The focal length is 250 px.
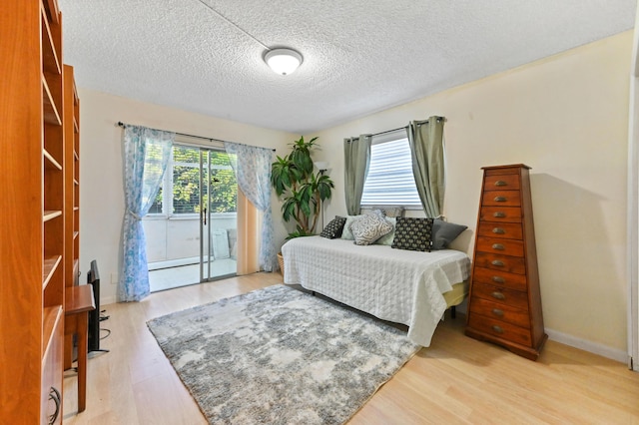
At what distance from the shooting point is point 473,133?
8.79 feet

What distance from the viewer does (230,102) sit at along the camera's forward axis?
3221 mm

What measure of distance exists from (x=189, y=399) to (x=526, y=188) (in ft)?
9.74

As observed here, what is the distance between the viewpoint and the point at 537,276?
2223 mm

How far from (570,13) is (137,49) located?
10.6 ft

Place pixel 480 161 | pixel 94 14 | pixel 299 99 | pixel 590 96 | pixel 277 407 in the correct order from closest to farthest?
1. pixel 277 407
2. pixel 94 14
3. pixel 590 96
4. pixel 480 161
5. pixel 299 99

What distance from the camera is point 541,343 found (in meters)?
2.08

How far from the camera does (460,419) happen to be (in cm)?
140

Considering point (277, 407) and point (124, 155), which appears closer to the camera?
point (277, 407)

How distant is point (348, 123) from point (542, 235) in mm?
2839

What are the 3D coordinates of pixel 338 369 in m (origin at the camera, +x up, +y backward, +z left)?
(-1.10, -1.79, -0.14)

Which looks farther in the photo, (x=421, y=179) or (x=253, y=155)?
(x=253, y=155)

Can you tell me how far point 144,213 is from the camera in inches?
125

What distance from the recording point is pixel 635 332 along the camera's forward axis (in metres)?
1.77

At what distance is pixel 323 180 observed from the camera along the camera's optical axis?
4.20 m

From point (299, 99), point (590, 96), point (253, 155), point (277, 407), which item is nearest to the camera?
point (277, 407)

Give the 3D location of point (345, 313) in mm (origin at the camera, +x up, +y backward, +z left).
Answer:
(-1086, -2725, -283)

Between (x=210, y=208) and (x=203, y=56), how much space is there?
217 cm

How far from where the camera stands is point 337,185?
165 inches

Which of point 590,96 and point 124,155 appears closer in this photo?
point 590,96

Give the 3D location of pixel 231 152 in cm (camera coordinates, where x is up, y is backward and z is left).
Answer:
(93, -393, 137)

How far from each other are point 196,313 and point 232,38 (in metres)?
2.60

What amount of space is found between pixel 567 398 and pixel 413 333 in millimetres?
908
